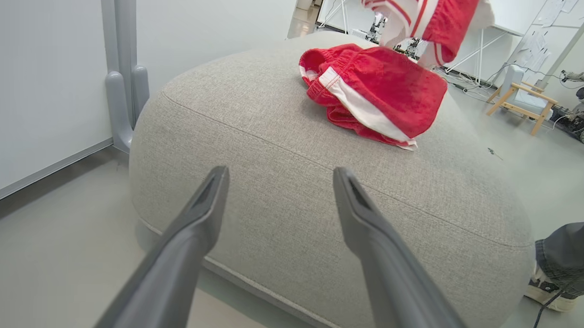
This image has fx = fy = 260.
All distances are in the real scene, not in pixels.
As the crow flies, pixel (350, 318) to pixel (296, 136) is 9.8 inches.
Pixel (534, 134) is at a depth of 88.0 inches.
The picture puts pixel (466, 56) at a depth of 123.8 inches.
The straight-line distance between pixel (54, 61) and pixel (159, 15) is 10.3 inches.
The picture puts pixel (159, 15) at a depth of 22.5 inches.
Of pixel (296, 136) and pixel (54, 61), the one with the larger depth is pixel (54, 61).
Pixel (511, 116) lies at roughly 100.4 inches from the camera.
